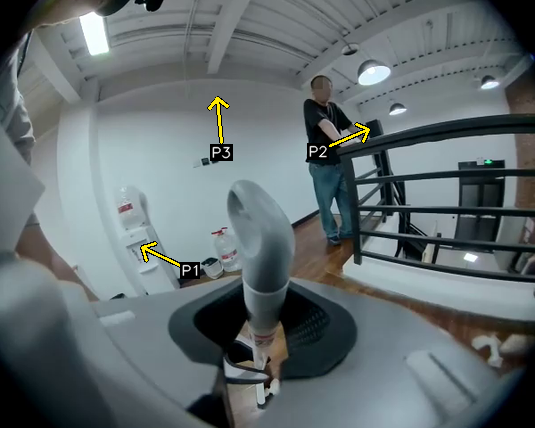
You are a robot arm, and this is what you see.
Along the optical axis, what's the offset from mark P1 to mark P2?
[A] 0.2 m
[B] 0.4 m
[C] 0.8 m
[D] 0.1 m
[A]
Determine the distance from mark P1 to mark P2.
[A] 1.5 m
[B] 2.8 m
[B]
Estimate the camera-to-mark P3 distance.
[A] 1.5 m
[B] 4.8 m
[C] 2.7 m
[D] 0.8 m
[A]
